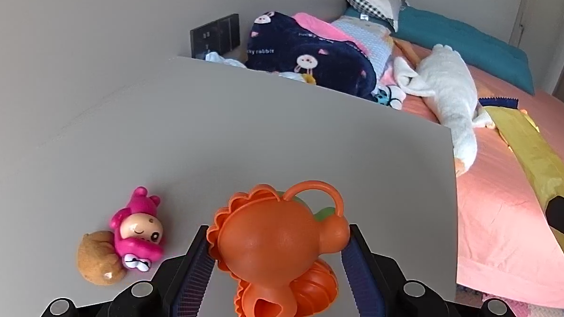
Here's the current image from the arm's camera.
Can I get the width of the orange toy @ (267, 238) in millimeters?

46 millimetres

what is distance between the orange toy @ (267, 238) and the brown plush @ (98, 262)
In millimeters, please.

149 millimetres

The orange toy @ (267, 238) and the brown plush @ (98, 262): which of them is farther from the lens?

The brown plush

